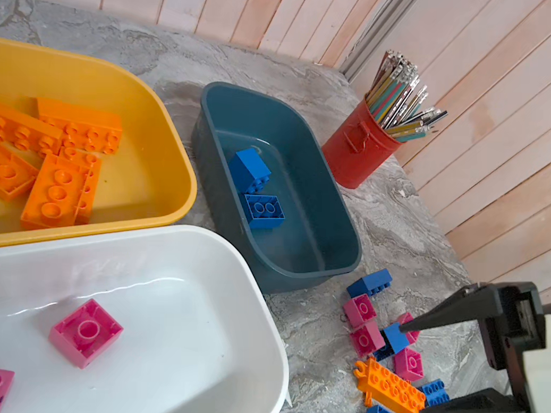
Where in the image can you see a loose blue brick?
[395, 338]

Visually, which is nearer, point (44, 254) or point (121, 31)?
point (44, 254)

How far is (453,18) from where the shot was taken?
0.74m

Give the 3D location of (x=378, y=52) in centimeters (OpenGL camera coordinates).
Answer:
(24.6, 33.3, -85.2)

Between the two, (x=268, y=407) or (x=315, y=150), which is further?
(x=315, y=150)

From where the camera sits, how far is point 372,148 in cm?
54.9

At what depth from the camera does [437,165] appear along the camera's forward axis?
79.7 cm

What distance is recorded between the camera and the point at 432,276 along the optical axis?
611mm

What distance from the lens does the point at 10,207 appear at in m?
0.31

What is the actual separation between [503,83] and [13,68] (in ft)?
2.51

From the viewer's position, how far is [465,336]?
0.57m

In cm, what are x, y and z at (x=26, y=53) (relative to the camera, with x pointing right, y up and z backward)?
(-19.3, 11.0, -32.9)

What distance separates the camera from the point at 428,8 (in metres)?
0.78

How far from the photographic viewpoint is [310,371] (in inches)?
14.52

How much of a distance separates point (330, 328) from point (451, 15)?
67.5 cm

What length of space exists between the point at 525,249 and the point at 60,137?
2.628ft

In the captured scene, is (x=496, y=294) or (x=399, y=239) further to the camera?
(x=399, y=239)

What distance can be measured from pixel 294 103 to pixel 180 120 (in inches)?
9.87
